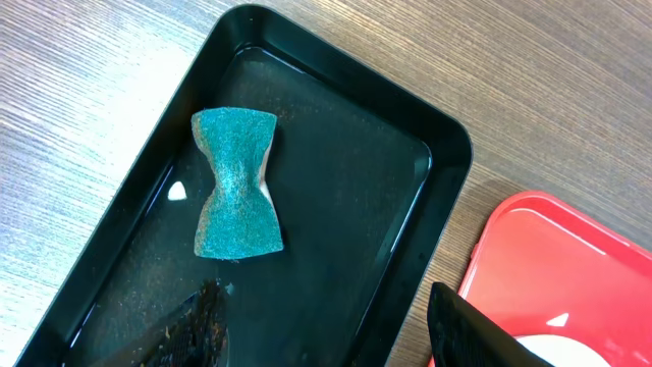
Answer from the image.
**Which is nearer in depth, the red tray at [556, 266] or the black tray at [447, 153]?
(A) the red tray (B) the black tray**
B

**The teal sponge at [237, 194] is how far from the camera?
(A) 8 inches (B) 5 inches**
A

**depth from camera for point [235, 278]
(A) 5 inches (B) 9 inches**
B

